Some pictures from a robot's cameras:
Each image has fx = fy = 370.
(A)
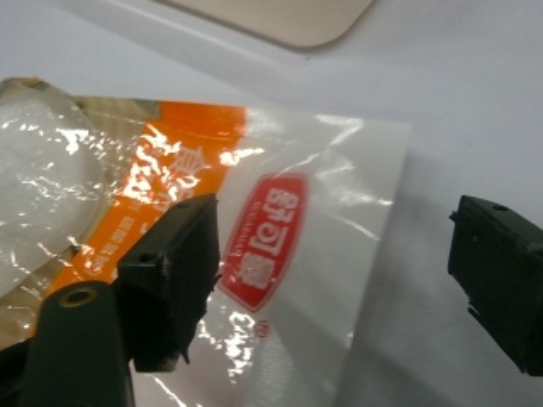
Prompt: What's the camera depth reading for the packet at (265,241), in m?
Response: 0.121

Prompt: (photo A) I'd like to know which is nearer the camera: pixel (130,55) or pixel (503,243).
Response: pixel (503,243)

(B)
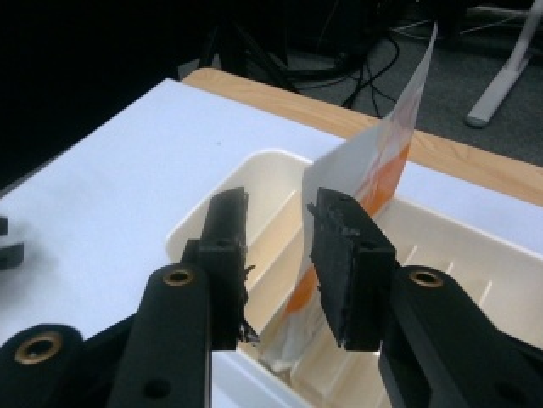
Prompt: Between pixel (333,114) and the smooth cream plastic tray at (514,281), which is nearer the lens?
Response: smooth cream plastic tray at (514,281)

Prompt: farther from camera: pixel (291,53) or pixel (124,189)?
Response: pixel (291,53)

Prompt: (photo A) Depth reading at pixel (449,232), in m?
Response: 0.126

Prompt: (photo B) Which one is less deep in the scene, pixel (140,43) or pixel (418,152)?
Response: pixel (418,152)

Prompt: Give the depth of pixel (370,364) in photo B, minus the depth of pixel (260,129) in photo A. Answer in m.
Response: 0.142

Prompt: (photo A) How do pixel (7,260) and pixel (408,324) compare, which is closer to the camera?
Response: pixel (408,324)

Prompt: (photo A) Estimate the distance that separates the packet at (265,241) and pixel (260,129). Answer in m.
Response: 0.046

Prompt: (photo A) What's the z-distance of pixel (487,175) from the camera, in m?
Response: 0.132

